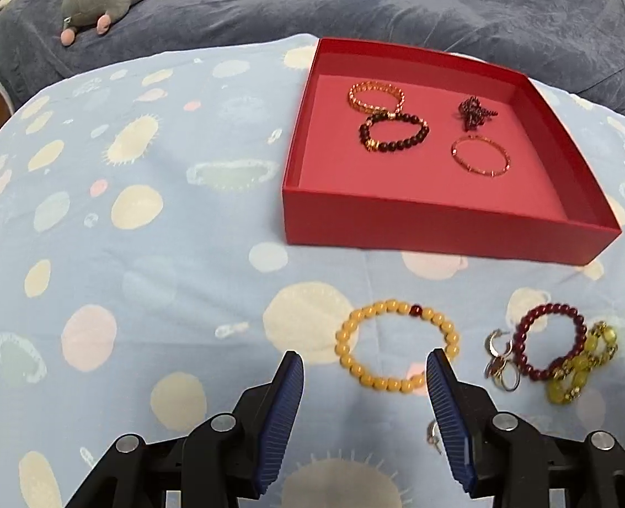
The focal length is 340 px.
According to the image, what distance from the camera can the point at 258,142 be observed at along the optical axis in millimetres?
280

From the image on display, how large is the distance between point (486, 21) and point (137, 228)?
1007 mm

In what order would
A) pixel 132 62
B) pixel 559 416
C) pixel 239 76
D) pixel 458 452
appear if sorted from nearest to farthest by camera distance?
pixel 458 452 → pixel 559 416 → pixel 239 76 → pixel 132 62

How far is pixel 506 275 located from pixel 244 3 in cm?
89.0

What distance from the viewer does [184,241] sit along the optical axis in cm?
22.2

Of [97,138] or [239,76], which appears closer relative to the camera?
[97,138]

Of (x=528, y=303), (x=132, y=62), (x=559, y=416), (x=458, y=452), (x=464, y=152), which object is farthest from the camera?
(x=132, y=62)

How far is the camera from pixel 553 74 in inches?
27.92

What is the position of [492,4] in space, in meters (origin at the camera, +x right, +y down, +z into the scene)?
(0.565, -0.871, 0.803)

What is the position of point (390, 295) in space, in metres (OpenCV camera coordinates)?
(0.047, 0.025, 0.201)

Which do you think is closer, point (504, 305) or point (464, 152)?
point (504, 305)

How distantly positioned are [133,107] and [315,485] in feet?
1.289

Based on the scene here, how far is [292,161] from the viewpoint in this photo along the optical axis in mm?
203

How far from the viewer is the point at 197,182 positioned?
0.829ft

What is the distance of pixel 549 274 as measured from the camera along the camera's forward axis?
0.208m

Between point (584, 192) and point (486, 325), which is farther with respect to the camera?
point (584, 192)

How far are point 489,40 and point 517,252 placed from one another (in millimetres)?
820

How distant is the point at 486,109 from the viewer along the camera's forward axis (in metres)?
0.327

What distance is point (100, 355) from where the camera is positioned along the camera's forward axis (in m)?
0.178

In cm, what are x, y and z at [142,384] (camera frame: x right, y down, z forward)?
(-10.2, 7.3, 17.0)

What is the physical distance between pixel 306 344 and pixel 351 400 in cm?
4.0

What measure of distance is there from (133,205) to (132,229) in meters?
0.024

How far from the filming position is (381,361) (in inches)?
7.03
